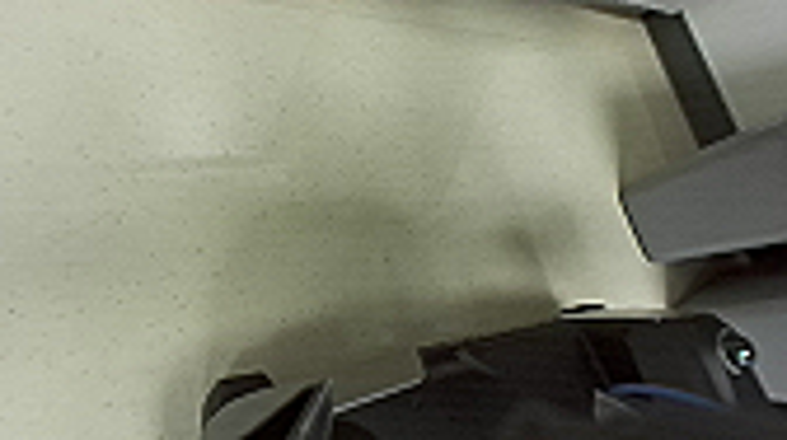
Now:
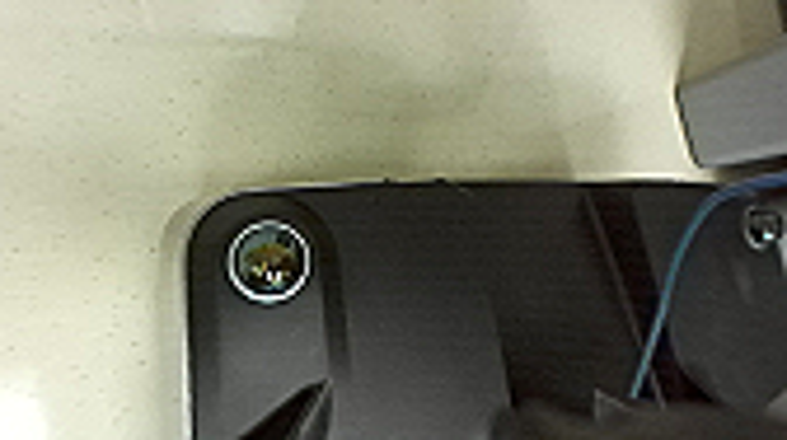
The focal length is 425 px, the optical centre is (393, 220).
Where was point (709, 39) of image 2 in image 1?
[638, 149]
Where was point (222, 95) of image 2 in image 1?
[224, 261]
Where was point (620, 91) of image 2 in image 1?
[576, 204]
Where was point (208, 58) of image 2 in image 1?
[209, 226]
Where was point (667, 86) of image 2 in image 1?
[612, 192]
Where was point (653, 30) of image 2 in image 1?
[593, 147]
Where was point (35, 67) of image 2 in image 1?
[37, 259]
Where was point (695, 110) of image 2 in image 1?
[640, 211]
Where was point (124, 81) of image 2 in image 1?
[127, 261]
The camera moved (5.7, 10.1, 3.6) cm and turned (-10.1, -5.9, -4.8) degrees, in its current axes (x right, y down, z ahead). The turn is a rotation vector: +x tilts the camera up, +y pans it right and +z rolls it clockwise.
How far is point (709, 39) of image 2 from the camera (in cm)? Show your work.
Same point in image 1: (638, 149)
Lens distortion: small
Without the rotation = (638, 149) rotated by (10.1, 5.9, 4.8) degrees = (722, 86)
Parallax in y = 86 - 39 = 47 px
Pixels from centre = 86 - 220 = -134 px
Depth = (focal length * move down - pixels from centre * move ahead) / parallax = (425 * 10.1 - (-134) * 3.6) / 47 = (4292.5 - (-482.4)) / 47 = 4774.9 / 47 = 101.6 cm
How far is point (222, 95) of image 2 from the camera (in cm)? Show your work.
Same point in image 1: (224, 261)
Lens distortion: small
Without the rotation = (224, 261) rotated by (10.1, 5.9, 4.8) degrees = (273, 174)
Parallax in y = 174 - 95 = 79 px
Pixels from centre = 174 - 220 = -46 px
Depth = (focal length * move down - pixels from centre * move ahead) / parallax = (425 * 10.1 - (-46) * 3.6) / 79 = (4292.5 - (-165.6)) / 79 = 4458.1 / 79 = 56.4 cm
